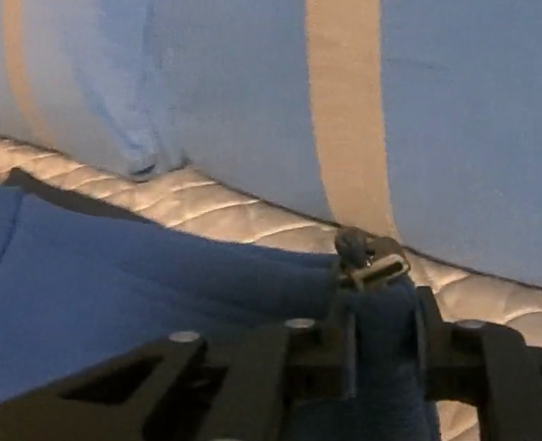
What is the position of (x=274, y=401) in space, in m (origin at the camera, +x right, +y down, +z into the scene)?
(0.000, 0.028, 0.079)

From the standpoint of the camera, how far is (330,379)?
0.328ft

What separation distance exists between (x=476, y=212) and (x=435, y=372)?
0.580 ft

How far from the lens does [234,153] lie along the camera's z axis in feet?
1.23

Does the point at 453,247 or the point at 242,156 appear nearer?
the point at 453,247

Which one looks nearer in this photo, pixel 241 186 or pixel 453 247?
pixel 453 247

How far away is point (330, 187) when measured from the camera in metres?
0.32

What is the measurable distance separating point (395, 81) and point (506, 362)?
0.19 metres

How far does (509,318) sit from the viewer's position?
261 millimetres

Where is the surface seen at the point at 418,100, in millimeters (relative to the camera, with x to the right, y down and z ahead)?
(70, -57, 246)

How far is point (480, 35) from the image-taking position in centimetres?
21.0

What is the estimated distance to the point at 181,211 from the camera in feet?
1.41

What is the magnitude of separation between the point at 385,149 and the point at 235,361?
20.2 centimetres

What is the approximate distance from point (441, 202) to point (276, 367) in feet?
0.66

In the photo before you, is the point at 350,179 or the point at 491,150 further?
the point at 350,179

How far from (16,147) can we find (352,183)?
1.659ft

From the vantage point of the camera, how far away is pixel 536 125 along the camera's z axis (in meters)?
0.21

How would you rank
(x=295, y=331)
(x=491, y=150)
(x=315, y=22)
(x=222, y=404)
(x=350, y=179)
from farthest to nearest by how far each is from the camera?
(x=350, y=179)
(x=315, y=22)
(x=491, y=150)
(x=295, y=331)
(x=222, y=404)

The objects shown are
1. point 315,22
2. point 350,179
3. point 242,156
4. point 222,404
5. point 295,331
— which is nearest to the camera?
point 222,404

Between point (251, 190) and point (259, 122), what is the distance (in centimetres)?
7.3

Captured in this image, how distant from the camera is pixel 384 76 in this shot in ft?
0.83

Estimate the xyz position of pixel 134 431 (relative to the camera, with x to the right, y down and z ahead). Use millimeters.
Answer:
(-20, 29, 70)

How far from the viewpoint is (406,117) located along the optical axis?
0.26 m
